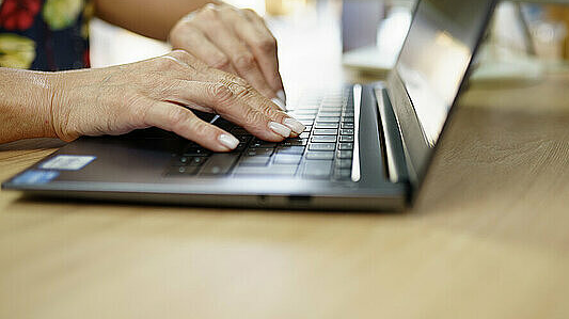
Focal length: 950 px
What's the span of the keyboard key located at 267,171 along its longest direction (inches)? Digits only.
1.5
